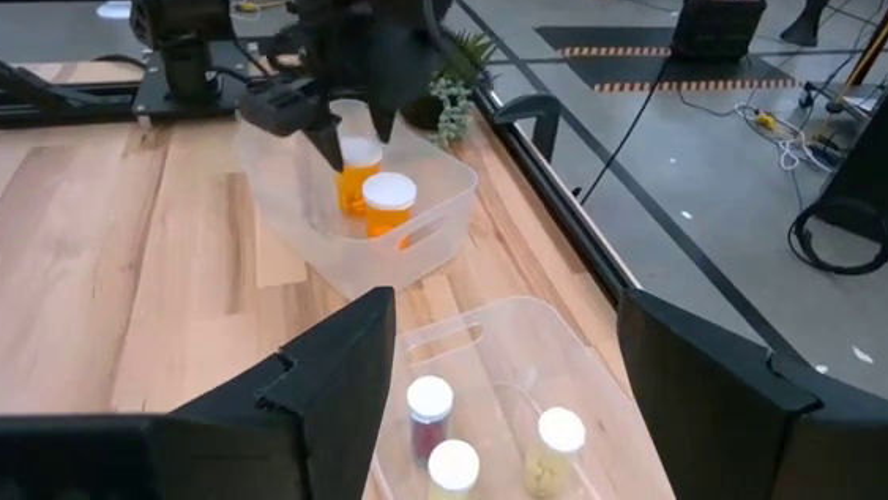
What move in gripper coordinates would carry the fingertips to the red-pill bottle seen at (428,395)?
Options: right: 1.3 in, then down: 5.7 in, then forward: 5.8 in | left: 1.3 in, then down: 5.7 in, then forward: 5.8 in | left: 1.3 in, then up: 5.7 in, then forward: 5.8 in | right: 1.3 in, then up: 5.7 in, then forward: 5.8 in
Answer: left: 1.3 in, then down: 5.7 in, then forward: 5.8 in
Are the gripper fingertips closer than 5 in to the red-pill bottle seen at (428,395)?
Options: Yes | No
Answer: No
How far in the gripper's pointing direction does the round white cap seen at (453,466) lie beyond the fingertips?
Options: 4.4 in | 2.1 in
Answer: 4.4 in
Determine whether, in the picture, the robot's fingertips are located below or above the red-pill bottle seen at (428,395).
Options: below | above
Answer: above
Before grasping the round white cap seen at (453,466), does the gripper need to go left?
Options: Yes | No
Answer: Yes
